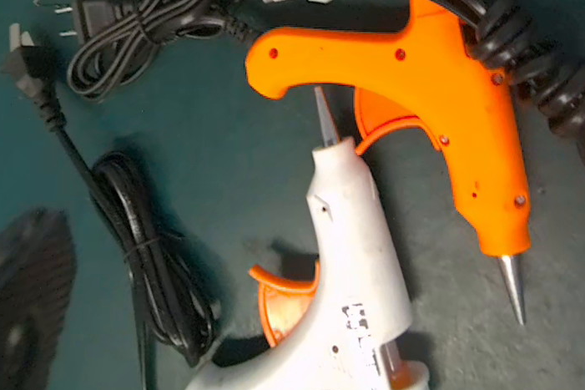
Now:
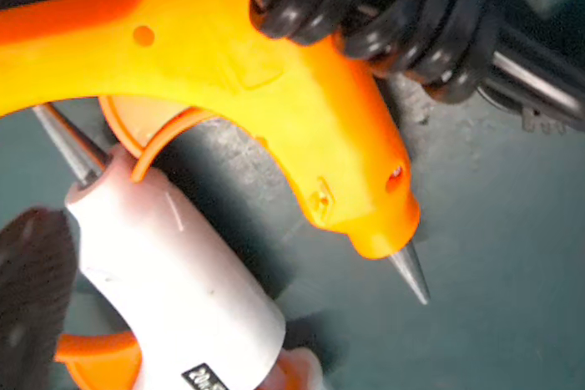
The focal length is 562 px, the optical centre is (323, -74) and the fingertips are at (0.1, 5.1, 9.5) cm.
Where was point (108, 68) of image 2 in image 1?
[374, 70]
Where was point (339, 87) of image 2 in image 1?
[500, 119]
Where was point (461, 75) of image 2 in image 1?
[574, 116]
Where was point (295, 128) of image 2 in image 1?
[469, 139]
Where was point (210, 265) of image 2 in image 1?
[380, 232]
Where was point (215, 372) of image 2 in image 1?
[364, 315]
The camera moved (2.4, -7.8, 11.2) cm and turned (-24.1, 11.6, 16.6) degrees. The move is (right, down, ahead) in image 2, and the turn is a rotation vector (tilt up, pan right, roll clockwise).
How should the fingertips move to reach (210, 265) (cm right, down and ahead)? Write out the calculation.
In image 1: (380, 232)
Lens distortion: small
Corrected for the turn = (380, 232) rotated by (24.1, -11.6, -16.6) degrees = (309, -39)
Shift in y = -39 - 265 = -304 px
Pixels from centre = -39 - (-74) = 35 px
Depth = (focal length · move down - pixels from centre · move ahead) / shift = (562 · (-7.8) - 35 · 11.2) / (-304) = (-4383.6 - 392) / (-304) = -4775.6 / (-304) = 15.7 cm
Right of the camera ≈ -3.2 cm
Down from the camera ≈ 8.9 cm
From the fingertips = (right, down, depth) - fingertips = (-3.2, 8.9, 15.7) - (0.1, 5.1, 9.5) = (-3.3, 3.8, 6.2) cm
Between the fingers? no
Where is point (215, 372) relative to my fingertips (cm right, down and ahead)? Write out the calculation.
In image 1: (364, 315)
Lens distortion: small
Corrected for the turn = (364, 315) rotated by (24.1, -11.6, -16.6) degrees = (313, 24)
Shift in y = 24 - 372 = -348 px
Pixels from centre = 24 - (-74) = 98 px
Depth = (focal length · move down - pixels from centre · move ahead) / shift = (562 · (-7.8) - 98 · 11.2) / (-348) = (-4383.6 - 1097.6) / (-348) = -5481.2 / (-348) = 15.8 cm
Right of the camera ≈ -3.0 cm
Down from the camera ≈ 11.8 cm
From the fingertips = (right, down, depth) - fingertips = (-3.0, 11.8, 15.8) - (0.1, 5.1, 9.5) = (-3.1, 6.7, 6.3) cm
Between the fingers? no
